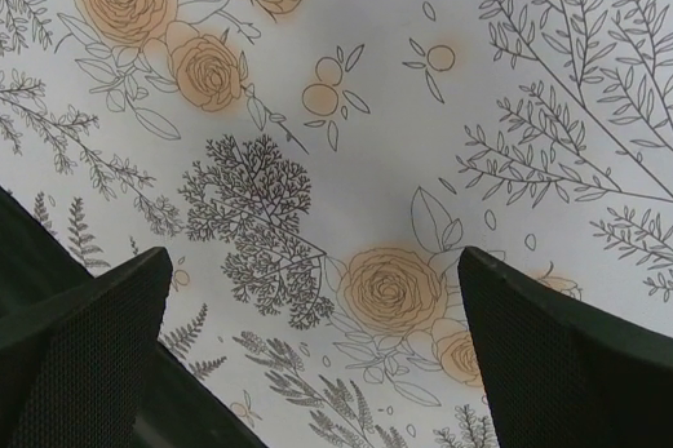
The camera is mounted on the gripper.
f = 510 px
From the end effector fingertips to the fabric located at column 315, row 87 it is sixty millimetres.
